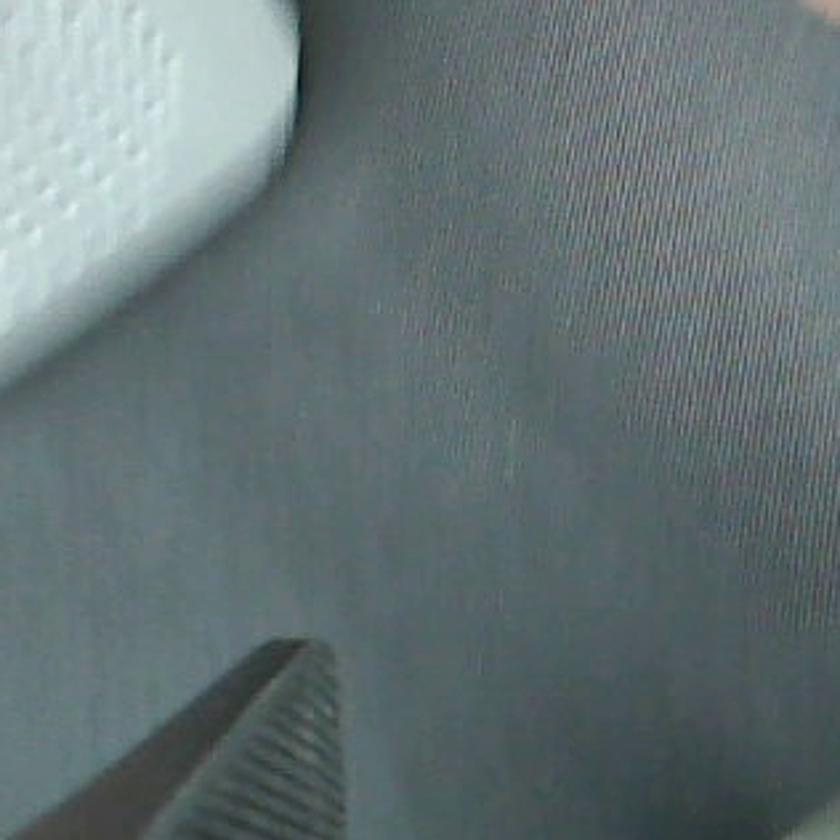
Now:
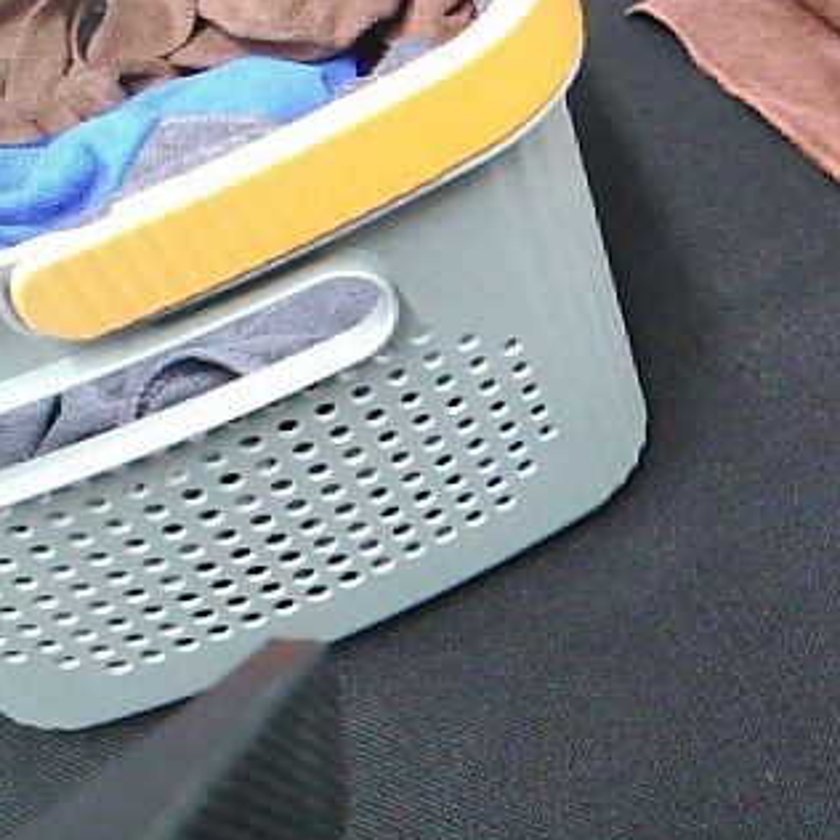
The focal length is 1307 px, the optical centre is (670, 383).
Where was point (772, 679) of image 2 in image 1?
[497, 330]
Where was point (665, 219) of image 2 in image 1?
out of view
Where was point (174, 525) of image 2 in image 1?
out of view
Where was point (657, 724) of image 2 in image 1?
[376, 400]
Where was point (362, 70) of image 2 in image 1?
out of view
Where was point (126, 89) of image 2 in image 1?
out of view
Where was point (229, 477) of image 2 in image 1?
out of view
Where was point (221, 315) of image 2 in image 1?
out of view
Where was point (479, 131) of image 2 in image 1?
out of view
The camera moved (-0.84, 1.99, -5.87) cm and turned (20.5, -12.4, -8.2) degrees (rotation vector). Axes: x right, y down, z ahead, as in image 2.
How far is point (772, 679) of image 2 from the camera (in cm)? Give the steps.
Match in image 1: (497, 330)
Lens distortion: small
Without the rotation = (497, 330) rotated by (-20.5, 12.4, 8.2) degrees = (757, 807)
Disparity in y = 807 - 679 = 128 px
Pixels from centre = 807 - 383 = 424 px
Depth = (focal length * move down - pixels from centre * move ahead) / disparity = (1307 * 1.99 - 424 * (-5.87)) / 128 = (2600.93 - (-2488.88)) / 128 = 5089.81 / 128 = 39.8 cm
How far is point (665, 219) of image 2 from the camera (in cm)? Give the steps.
Match in image 1: out of view, so can't triangulate
Estimated depth ≈ 52.8 cm
